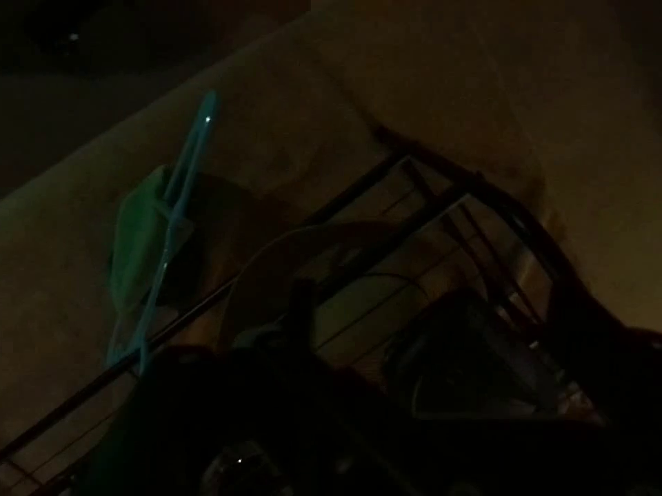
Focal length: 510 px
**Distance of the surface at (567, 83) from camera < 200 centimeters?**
Yes.

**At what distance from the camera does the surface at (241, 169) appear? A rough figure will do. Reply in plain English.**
From where the picture was taken, the surface at (241, 169) is about 65 centimeters away.

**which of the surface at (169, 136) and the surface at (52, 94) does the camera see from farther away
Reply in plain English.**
Given the surface at (169, 136) and the surface at (52, 94), the farther one from the lens is the surface at (52, 94).

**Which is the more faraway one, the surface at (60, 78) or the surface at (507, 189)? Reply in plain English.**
Comparing the surface at (507, 189) and the surface at (60, 78), the more distant object is the surface at (60, 78).

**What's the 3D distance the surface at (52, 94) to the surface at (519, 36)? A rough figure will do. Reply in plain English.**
The surface at (52, 94) and the surface at (519, 36) are 121 centimeters apart.

